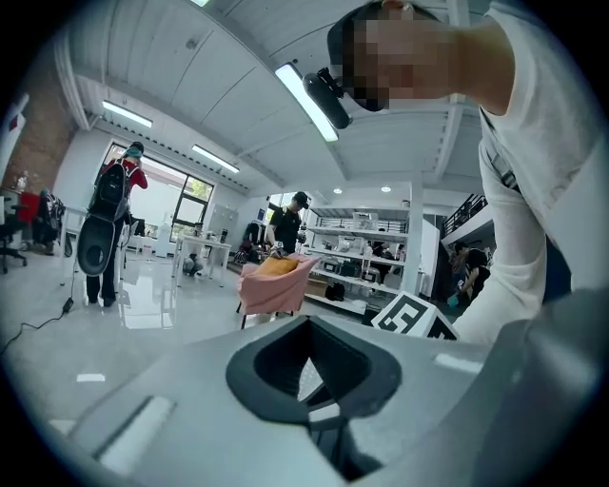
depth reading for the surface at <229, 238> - 4.43 metres
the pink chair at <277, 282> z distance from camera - 1.15 metres
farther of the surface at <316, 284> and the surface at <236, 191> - the surface at <236, 191>
